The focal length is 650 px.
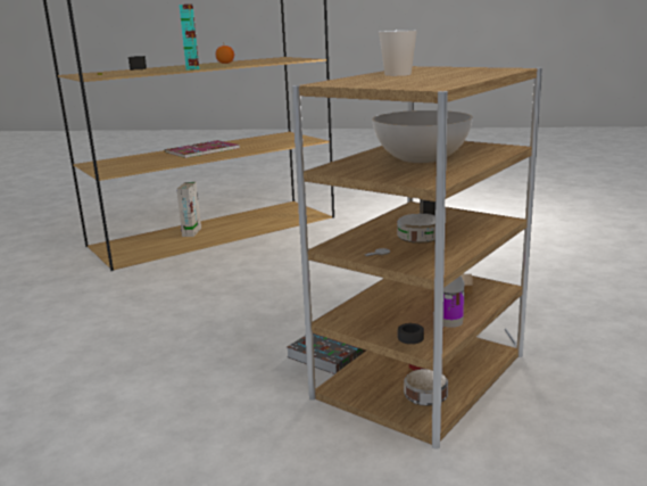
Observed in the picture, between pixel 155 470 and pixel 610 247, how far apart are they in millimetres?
1565

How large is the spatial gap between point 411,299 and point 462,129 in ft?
1.254

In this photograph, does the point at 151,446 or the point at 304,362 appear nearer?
the point at 151,446

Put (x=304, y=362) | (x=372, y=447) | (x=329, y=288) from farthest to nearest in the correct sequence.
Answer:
1. (x=329, y=288)
2. (x=304, y=362)
3. (x=372, y=447)

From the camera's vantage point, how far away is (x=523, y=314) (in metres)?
1.411

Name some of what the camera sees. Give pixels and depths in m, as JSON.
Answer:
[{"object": "bowl", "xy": [420, 137], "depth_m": 1.137}, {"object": "can", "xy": [416, 228], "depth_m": 1.221}]

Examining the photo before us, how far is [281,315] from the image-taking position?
5.566 feet

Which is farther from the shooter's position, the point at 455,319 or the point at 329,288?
the point at 329,288

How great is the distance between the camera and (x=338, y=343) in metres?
1.488

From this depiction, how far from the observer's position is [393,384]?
1332 mm

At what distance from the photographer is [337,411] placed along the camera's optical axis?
4.197ft

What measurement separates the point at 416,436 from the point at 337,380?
0.754 feet

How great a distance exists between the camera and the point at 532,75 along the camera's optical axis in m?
1.229

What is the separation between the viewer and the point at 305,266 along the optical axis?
1224mm

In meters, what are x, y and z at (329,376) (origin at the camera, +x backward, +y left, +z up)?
(-1.405, -0.012, -0.286)

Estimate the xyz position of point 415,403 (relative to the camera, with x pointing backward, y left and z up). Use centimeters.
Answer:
(-125.6, -17.7, -30.8)

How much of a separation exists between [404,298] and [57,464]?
28.57 inches

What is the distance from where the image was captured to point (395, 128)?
3.766 feet
